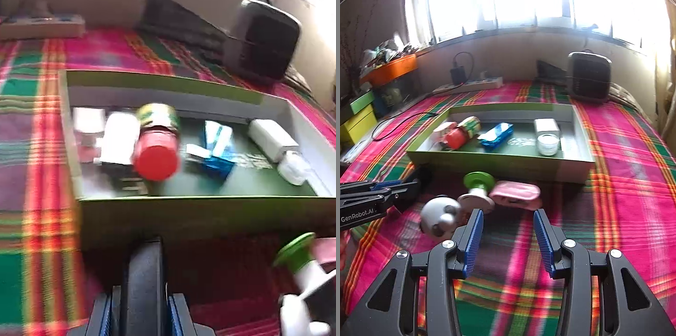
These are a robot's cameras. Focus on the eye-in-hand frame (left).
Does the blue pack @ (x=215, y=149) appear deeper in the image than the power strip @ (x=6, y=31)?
nope
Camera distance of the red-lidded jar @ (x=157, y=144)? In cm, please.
Roughly 17.0 centimetres.
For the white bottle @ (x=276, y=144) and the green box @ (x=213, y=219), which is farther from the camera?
The white bottle.
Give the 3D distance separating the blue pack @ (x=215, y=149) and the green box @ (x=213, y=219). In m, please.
The distance is about 0.075 metres.
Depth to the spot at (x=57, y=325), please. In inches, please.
4.1 inches or so.
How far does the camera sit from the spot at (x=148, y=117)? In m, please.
Depth: 0.193 metres.
